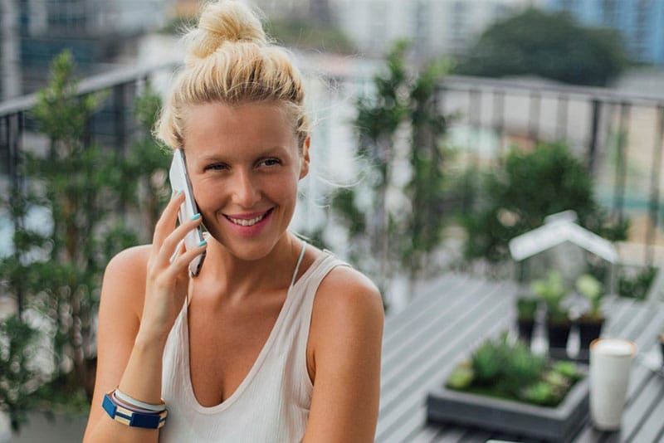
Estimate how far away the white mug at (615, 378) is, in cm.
227.7
